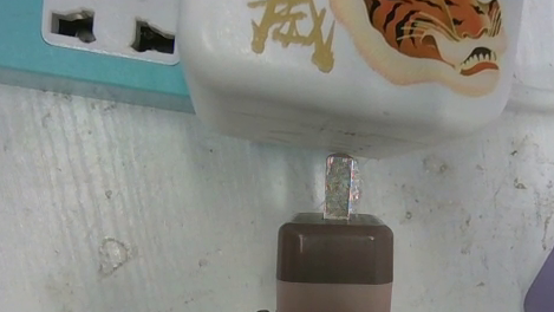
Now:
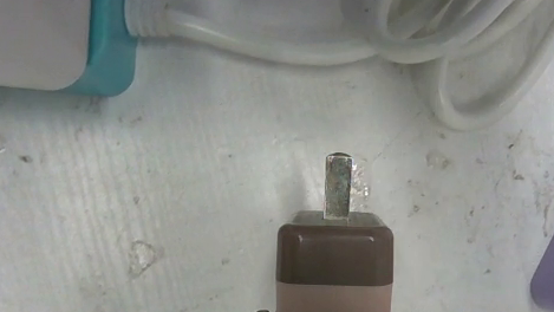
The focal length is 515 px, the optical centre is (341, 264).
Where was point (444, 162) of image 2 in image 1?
[442, 167]
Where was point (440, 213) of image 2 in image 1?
[434, 221]
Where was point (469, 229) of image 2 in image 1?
[464, 239]
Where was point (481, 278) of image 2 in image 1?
[473, 291]
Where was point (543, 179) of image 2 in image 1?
[546, 189]
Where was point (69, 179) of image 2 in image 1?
[35, 168]
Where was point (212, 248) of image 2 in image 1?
[189, 249]
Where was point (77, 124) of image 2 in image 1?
[45, 109]
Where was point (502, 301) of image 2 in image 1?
out of view
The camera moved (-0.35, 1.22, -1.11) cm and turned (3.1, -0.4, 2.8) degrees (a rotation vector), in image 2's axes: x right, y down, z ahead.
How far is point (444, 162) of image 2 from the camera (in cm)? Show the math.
Match in image 1: (442, 167)
Lens distortion: small
Without the rotation = (442, 167) rotated by (-3.1, 0.4, -2.8) degrees = (441, 191)
Shift in y = 191 - 162 = 29 px
Pixels from centre = 191 - 264 = -73 px
Depth = (focal length * move down - pixels from centre * move ahead) / shift = (515 * 1.22 - (-73) * (-1.11)) / 29 = (628.3 - 81.03) / 29 = 547.27 / 29 = 18.9 cm
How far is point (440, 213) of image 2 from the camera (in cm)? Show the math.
Match in image 1: (434, 221)
Lens distortion: small
Without the rotation = (434, 221) rotated by (-3.1, 0.4, -2.8) degrees = (436, 244)
Shift in y = 244 - 213 = 31 px
Pixels from centre = 244 - 264 = -20 px
Depth = (focal length * move down - pixels from centre * move ahead) / shift = (515 * 1.22 - (-20) * (-1.11)) / 31 = (628.3 - 22.2) / 31 = 606.1 / 31 = 19.6 cm
